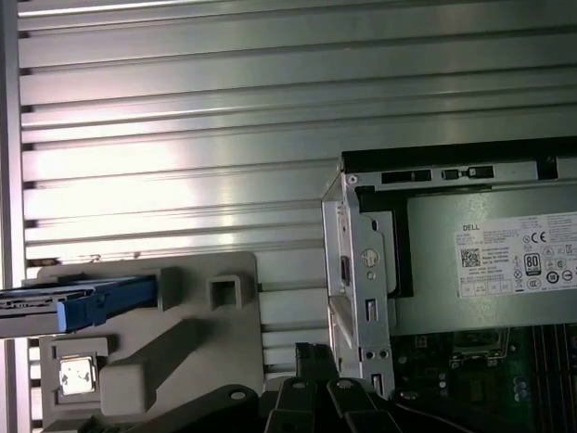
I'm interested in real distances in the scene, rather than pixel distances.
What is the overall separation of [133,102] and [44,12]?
0.136 metres

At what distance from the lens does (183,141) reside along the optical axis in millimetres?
372

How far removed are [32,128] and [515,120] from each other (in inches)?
19.39

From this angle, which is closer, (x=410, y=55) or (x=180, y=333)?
(x=180, y=333)

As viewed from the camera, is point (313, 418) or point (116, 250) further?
point (116, 250)

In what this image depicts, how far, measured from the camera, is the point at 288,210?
36.5 cm

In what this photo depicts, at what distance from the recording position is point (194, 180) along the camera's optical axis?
14.55 inches

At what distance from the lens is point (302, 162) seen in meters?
0.368

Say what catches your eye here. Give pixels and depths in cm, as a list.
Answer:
- tabletop (274, 132): 37.0 cm
- open computer case (365, 272): 18.9 cm
- grey holder (194, 272): 35.9 cm

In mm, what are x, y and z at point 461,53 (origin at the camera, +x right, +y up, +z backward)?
(176, 167, -371)

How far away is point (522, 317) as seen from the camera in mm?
200

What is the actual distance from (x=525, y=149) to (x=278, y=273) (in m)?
0.235

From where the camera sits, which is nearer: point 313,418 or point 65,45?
point 313,418

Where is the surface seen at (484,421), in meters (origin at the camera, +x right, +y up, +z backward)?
(0.050, -0.053, -0.092)

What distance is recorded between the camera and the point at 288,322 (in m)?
0.358

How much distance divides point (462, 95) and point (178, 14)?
0.303 m

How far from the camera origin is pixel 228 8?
1.242 ft

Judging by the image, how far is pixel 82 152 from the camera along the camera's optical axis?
37.4cm
